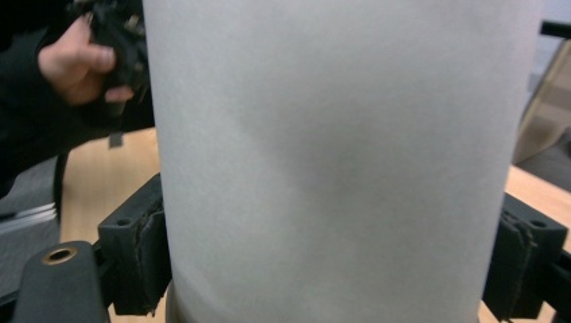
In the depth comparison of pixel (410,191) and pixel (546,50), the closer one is pixel (410,191).
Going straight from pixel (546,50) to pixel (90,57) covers 152.8 centimeters.
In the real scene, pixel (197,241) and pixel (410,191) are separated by 4.0 centimeters, point to point.
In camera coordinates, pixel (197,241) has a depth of 5.8 centimeters.
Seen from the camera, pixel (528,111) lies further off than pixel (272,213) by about 120.6 centimeters.
